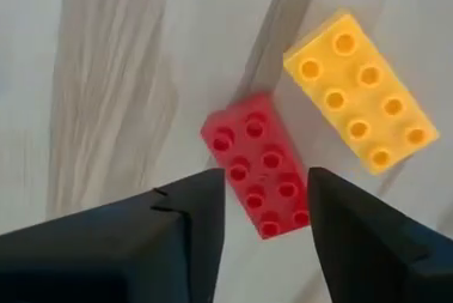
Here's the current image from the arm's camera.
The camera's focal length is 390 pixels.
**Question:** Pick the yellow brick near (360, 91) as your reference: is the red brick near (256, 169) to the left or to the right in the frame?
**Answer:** left

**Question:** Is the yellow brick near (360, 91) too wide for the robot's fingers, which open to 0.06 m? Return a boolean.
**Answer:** false

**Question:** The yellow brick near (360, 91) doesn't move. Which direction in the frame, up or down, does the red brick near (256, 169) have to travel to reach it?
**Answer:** up

